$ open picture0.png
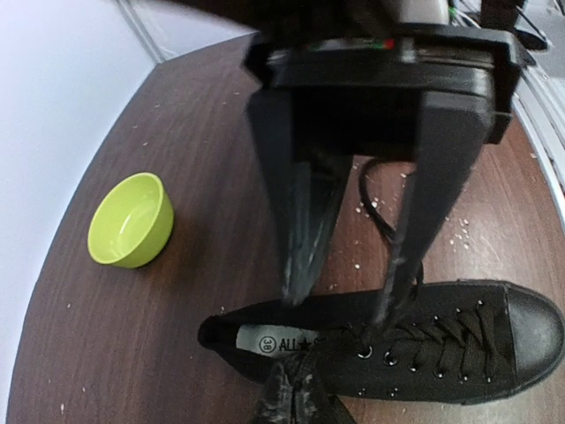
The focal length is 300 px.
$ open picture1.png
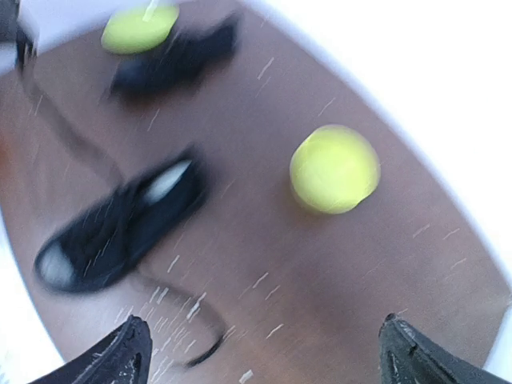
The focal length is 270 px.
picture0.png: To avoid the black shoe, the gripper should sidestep left.
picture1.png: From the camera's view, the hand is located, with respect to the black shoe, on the right.
